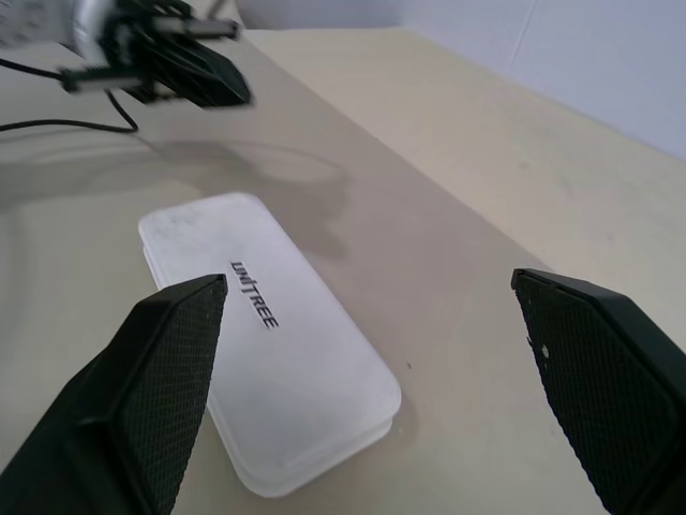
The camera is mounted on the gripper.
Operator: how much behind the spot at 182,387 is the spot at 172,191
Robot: 25.2 centimeters
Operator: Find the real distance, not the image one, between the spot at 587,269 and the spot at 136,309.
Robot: 36.4 centimeters
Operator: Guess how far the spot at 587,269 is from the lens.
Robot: 34.6 centimeters
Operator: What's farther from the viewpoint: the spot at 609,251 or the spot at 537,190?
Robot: the spot at 537,190
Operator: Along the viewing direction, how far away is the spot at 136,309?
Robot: 7.4 centimeters
